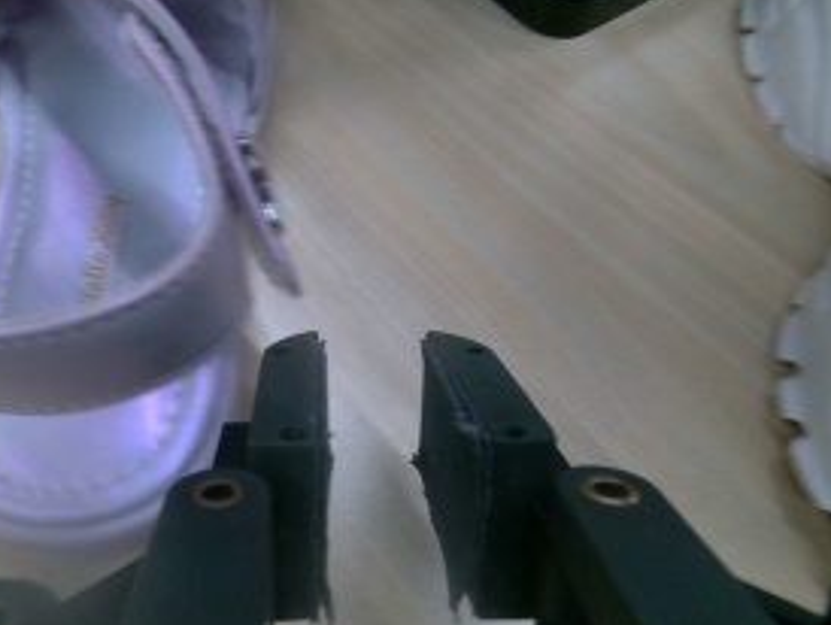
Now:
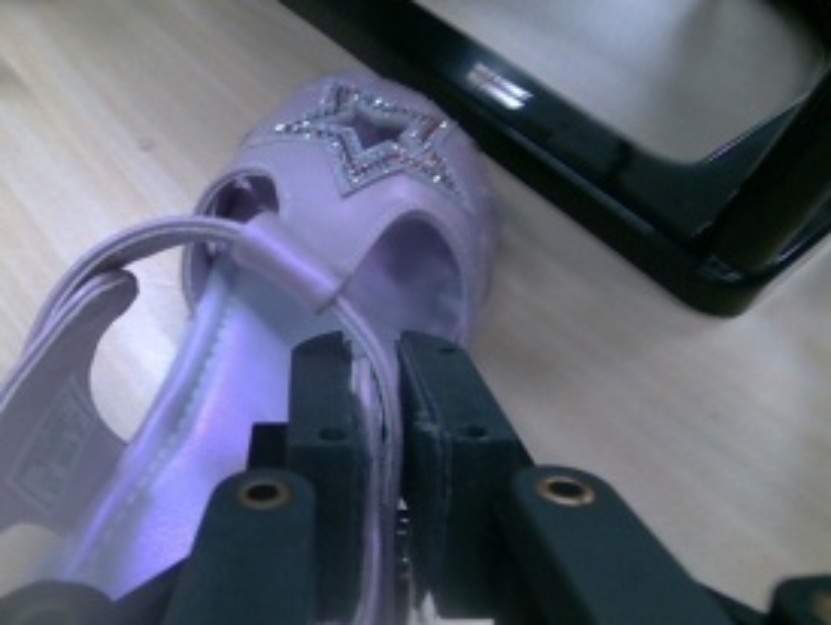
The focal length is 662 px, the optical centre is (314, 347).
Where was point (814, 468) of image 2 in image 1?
[615, 158]
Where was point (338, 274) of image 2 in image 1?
out of view
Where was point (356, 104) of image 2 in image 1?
out of view
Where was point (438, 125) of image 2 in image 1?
out of view
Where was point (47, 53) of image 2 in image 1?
out of view
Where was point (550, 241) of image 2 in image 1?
out of view
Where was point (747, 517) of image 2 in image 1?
[541, 191]
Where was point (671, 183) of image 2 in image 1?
out of view
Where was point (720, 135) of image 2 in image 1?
out of view
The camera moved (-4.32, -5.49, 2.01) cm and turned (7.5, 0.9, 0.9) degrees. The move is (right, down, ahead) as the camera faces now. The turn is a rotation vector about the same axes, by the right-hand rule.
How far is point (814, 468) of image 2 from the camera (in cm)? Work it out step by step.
Match in image 1: (615, 158)
Lens distortion: small
With the camera's turn undone = (615, 158) rotated by (-7.5, -0.9, -0.9) degrees = (592, 245)
Parallax in y = 245 - 468 = -223 px
Pixels from centre = 245 - 347 = -102 px
Depth = (focal length * move down - pixels from centre * move ahead) / parallax = (662 * (-5.49) - (-102) * 2.01) / (-223) = (-3634.38 - (-205.02)) / (-223) = -3429.36 / (-223) = 15.4 cm
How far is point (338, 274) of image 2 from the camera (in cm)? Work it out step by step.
Match in image 1: out of view, so can't triangulate
Estimated depth: about 9.0 cm
